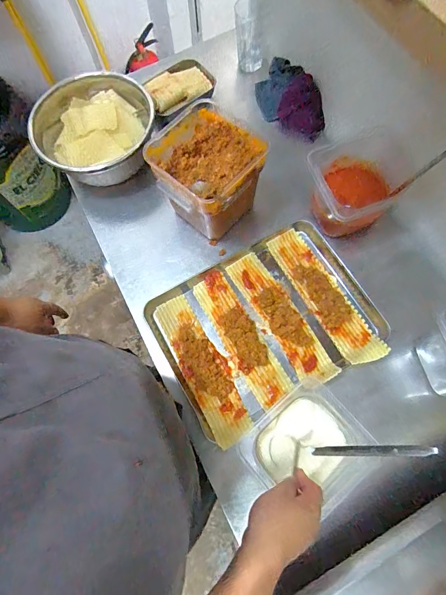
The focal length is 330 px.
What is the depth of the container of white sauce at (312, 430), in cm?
56.1
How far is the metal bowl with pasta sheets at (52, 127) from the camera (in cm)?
77.2
